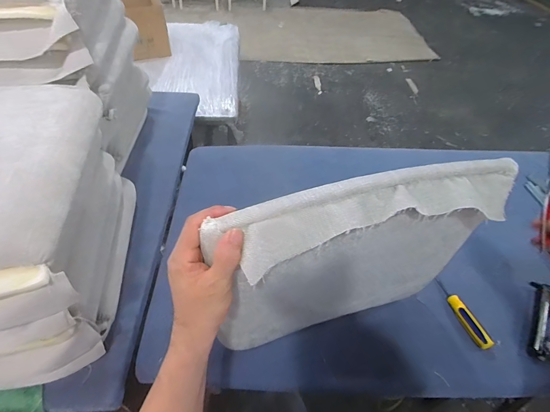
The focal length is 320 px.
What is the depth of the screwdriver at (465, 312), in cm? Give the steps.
Edges: (437, 278), (489, 349)
True size across the view ≈ 18.8 cm
Size in the image = sqrt((489 - 437)^2 + (349 - 278)^2) = 88 px
Distance = focal length * true size / size in the image = 320 * 18.8 / 88 = 68.4 cm
